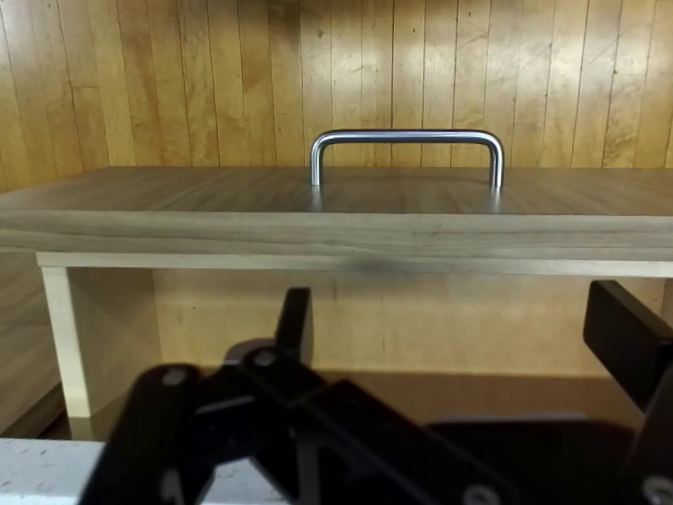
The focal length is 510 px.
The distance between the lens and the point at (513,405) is 341 millimeters.
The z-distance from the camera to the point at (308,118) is 1008 millimeters.
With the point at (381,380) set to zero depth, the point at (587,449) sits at -278 millimeters.
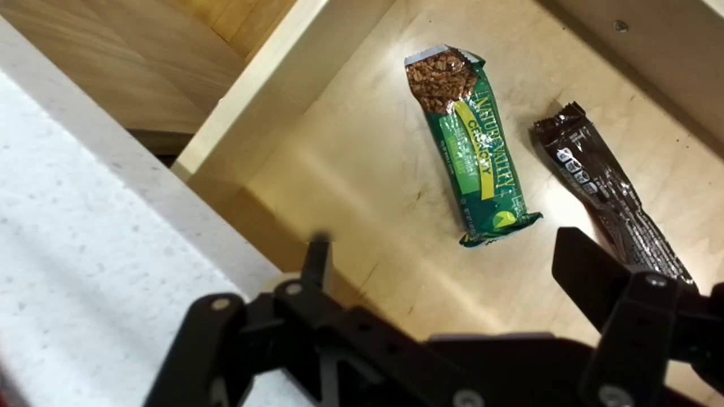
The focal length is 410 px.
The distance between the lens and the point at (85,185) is 165 millimeters.
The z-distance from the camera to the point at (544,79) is 278 millimeters.
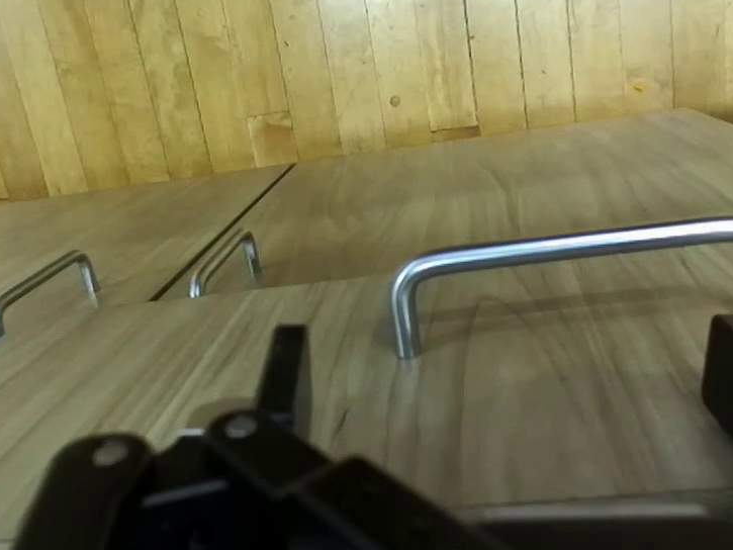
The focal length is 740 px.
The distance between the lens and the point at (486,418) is 178 millimeters.
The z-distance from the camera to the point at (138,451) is 107 millimeters.
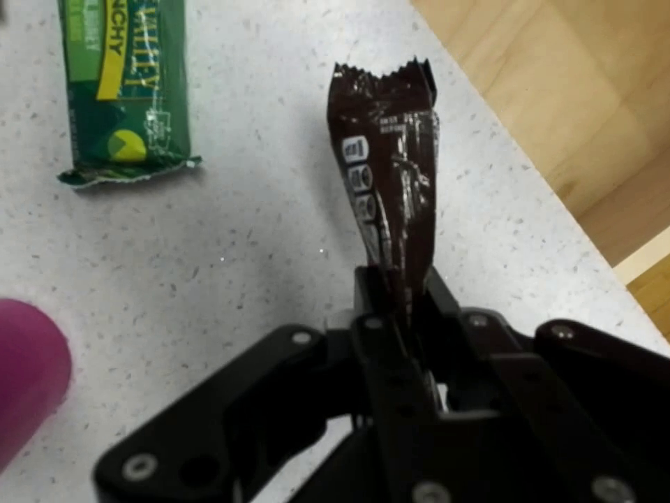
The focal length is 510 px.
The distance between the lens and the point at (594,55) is 354 millimeters.
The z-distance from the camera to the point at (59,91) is 199 millimeters.
